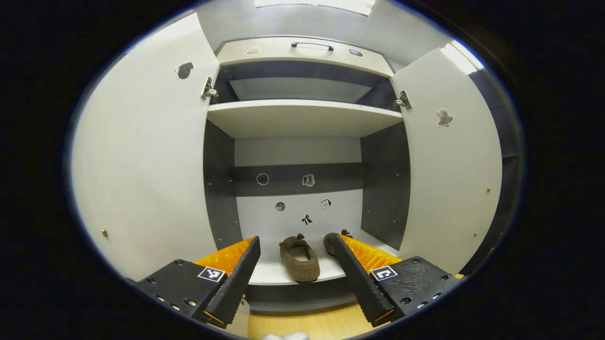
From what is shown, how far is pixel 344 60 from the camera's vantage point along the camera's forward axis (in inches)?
10.80

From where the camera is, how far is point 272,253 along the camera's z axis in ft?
1.395

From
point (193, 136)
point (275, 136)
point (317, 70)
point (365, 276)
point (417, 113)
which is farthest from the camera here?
point (275, 136)

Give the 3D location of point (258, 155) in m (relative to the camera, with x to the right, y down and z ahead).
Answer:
(-0.157, -0.067, 0.521)

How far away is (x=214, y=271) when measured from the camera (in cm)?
6.5

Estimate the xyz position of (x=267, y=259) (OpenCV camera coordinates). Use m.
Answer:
(-0.107, 0.306, 0.384)

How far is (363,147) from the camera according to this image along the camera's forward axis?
1.817ft

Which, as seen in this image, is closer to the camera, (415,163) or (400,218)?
(415,163)

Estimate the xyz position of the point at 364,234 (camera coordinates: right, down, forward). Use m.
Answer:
(0.248, 0.284, 0.515)

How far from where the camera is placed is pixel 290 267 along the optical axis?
0.940 ft

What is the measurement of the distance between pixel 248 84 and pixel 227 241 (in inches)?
20.48

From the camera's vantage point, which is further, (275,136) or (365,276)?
(275,136)

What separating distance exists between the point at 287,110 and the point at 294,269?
0.398 metres

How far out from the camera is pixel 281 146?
1.758 feet

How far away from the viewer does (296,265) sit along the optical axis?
279 millimetres

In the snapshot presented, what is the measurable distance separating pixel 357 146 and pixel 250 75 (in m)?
0.490

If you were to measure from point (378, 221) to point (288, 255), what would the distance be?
0.332 metres

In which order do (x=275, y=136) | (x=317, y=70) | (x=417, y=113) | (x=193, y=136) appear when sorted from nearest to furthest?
(x=193, y=136)
(x=417, y=113)
(x=317, y=70)
(x=275, y=136)

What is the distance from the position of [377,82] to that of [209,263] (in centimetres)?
55.7

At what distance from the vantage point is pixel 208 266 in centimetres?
7.4

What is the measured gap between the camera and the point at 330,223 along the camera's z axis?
0.569m

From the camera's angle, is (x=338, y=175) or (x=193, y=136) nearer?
(x=193, y=136)

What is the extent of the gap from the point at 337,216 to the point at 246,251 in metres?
0.517
